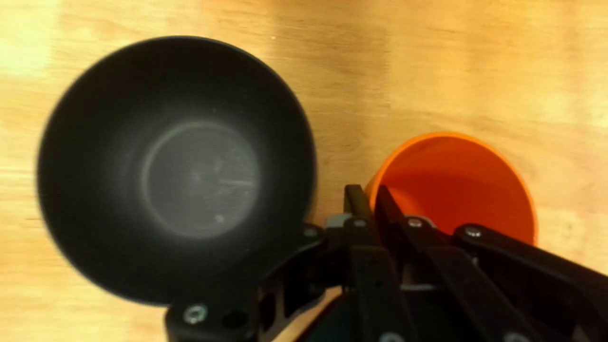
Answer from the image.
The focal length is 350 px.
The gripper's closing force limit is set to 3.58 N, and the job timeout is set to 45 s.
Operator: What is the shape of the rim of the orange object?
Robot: Round
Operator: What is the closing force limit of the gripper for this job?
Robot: The closing force limit of the gripper is 3.58 N.
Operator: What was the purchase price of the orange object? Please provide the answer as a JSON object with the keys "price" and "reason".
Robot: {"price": null, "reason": "The purchase price cannot be determined from the photo."}
Operator: Guess how far the tapered orange cup at (460,187) is from the lens. Report lengths in m. Tell me briefly.
Robot: Close to 0.191 metres.
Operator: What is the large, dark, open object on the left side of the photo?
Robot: A black bowl
Operator: Based on this photo, what's the distance between the tapered orange cup at (460,187) and the spot at pixel (29,39)? Report lengths in m. Tell me briefly.
Robot: They're about 0.365 metres apart.
